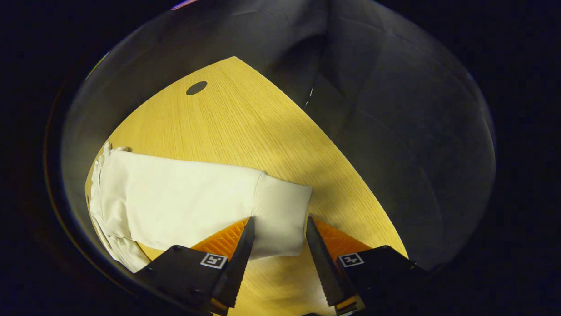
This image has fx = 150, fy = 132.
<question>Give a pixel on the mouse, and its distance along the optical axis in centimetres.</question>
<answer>I can't spot any mouse.</answer>
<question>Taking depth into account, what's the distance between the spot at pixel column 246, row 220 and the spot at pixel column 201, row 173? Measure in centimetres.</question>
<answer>around 9.0 centimeters</answer>
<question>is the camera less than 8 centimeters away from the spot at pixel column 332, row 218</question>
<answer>no</answer>
